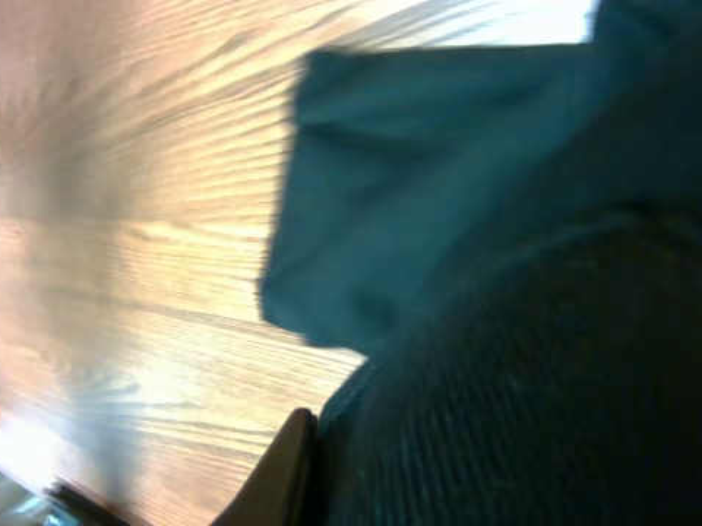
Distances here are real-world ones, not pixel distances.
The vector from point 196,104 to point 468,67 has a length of 18.8 centimeters.
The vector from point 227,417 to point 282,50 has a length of 29.0 centimeters.
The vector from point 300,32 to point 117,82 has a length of 17.5 centimeters.
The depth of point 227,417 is 39.6 centimeters.
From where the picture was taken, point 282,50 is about 27.4 centimeters away.
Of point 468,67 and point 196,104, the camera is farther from point 196,104.
